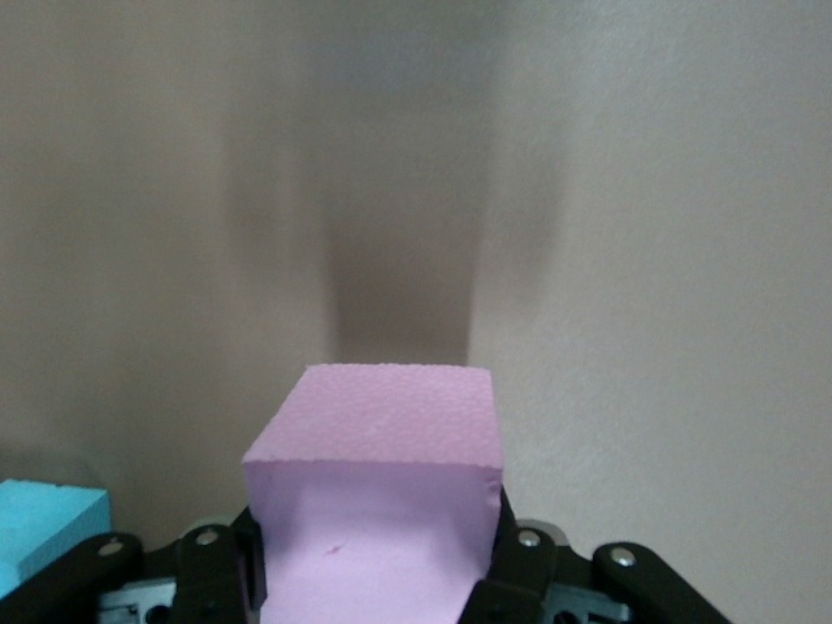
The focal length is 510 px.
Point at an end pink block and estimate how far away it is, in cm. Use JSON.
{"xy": [373, 471], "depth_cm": 12.1}
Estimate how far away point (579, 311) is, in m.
0.220
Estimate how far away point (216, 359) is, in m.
0.250
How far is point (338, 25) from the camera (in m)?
0.210
